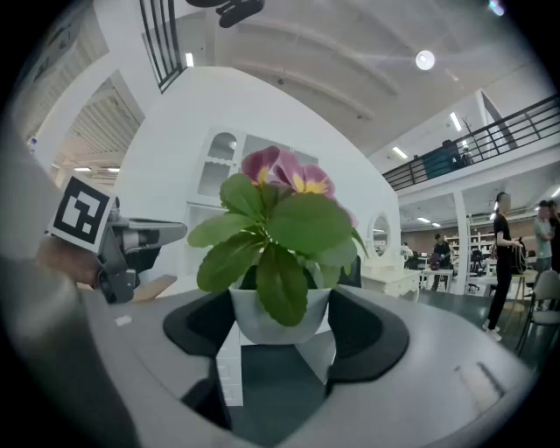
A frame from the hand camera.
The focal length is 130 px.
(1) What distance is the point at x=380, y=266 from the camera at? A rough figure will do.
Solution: It's about 1.3 m away.
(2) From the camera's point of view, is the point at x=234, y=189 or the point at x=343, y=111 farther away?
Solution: Looks like the point at x=343, y=111.
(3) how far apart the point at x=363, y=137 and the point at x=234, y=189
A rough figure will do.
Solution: It comes to 5.1 m.
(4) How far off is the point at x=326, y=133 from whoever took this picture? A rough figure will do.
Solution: 1.4 m from the camera.
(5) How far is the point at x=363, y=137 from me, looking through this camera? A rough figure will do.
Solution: Close to 3.5 m.
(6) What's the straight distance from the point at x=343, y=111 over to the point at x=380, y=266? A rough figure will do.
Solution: Around 4.1 m.
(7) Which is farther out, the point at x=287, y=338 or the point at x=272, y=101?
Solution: That's the point at x=272, y=101.
